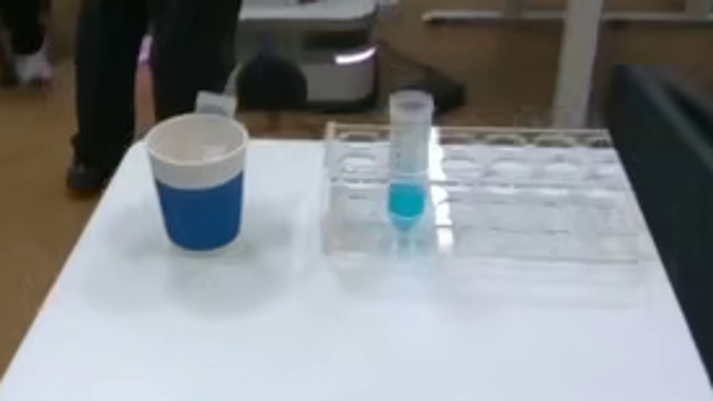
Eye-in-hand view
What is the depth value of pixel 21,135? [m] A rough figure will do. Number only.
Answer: 2.2
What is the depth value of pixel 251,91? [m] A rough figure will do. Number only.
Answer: 2.3
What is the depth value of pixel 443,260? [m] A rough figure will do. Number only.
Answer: 0.7
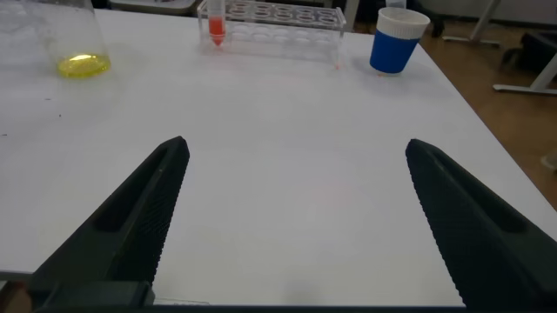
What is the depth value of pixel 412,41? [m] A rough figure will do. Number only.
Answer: 0.4
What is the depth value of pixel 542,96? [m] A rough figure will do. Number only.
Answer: 2.0
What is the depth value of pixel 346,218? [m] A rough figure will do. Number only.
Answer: 0.3
